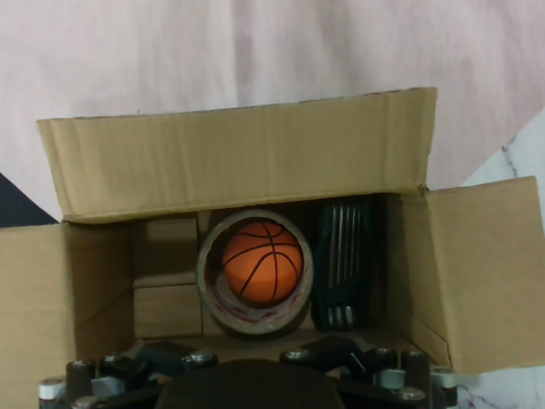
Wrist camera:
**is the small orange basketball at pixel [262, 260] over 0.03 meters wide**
Yep.

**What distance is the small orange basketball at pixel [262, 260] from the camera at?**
Approx. 36.3 centimeters.

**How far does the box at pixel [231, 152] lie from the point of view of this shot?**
Approx. 26.4 centimeters.

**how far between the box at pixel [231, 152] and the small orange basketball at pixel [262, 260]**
Approx. 12.1 centimeters.

